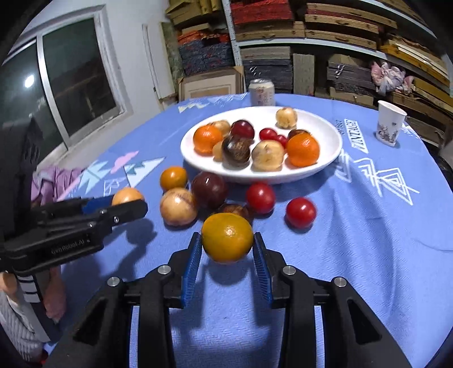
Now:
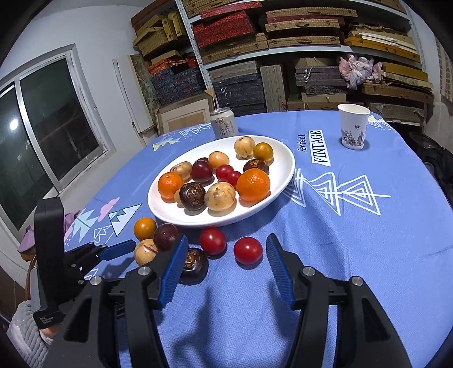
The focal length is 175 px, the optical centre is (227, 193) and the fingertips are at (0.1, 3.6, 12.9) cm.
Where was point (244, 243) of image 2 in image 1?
[299, 204]
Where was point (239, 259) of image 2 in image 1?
[292, 220]
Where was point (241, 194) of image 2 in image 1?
[291, 156]
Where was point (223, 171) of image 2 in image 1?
[268, 133]
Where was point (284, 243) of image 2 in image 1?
[335, 211]
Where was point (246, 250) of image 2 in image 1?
[301, 211]
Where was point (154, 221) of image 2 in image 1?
[185, 173]
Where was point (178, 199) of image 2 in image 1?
[219, 151]
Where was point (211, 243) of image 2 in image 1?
[261, 200]
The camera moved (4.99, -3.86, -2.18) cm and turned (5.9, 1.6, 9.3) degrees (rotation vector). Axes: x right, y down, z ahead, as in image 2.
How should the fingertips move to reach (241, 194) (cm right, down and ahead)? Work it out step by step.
Same point in image 1: (291, 156)
Lens distortion: too large to triangulate
Depth by eye: about 23.3 cm
Right of the camera = (x - centre x) * depth / focal length = (241 - 227) * 23.3 / 175 = 1.9 cm
Down from the camera = (y - centre y) * depth / focal length = (194 - 193) * 23.3 / 175 = 0.1 cm
From the fingertips = (right, down, depth) - fingertips = (1.9, 0.1, 23.3) - (0.1, 3.6, 12.9) = (1.8, -3.5, 10.4) cm
Between the fingers? no
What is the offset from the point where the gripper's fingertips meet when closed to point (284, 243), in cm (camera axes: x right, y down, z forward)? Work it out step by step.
Same point in image 1: (335, 211)
Lens distortion: too large to triangulate
Depth by eye: about 18.5 cm
Right of the camera: about 6.4 cm
Down from the camera: about 5.6 cm
From the fingertips = (right, down, depth) - fingertips = (6.4, 5.6, 18.5) - (0.1, 3.6, 12.9) = (6.3, 2.0, 5.6) cm
Between the fingers? no
